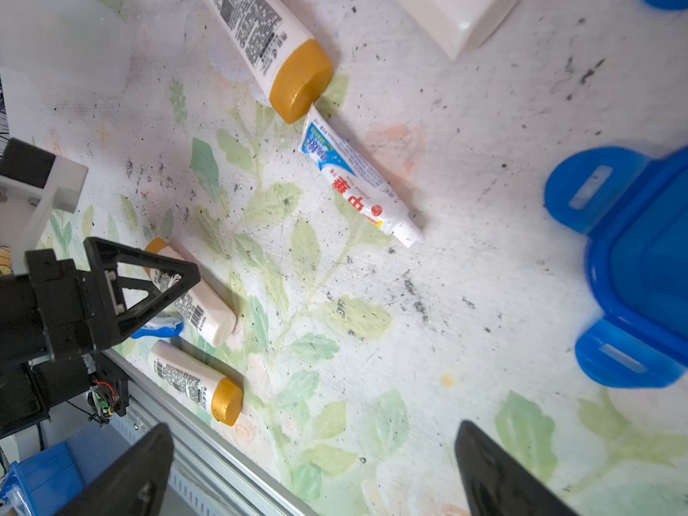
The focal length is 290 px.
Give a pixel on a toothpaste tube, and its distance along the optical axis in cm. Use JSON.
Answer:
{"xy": [358, 179], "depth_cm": 18.0}

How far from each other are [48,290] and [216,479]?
0.280 m

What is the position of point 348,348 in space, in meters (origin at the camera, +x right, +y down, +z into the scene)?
(0.002, 0.063, 0.215)

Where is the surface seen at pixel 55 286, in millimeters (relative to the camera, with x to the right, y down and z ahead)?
(-183, 16, 163)

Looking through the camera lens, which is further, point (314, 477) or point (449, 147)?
point (314, 477)

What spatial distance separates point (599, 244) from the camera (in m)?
0.145

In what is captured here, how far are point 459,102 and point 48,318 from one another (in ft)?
0.870

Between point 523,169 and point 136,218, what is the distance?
360mm

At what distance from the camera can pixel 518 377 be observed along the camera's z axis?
0.172 m

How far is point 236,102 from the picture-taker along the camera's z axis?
0.737 feet

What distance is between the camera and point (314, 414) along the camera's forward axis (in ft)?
0.785

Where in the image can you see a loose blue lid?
[666, 259]

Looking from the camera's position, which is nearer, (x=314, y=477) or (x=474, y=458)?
(x=474, y=458)

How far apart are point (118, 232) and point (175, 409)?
0.712 feet

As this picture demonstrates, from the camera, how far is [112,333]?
168mm

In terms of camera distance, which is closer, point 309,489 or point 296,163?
point 296,163

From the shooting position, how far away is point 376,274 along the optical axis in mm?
198

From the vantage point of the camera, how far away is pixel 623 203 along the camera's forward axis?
0.140 m

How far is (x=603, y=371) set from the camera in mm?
154
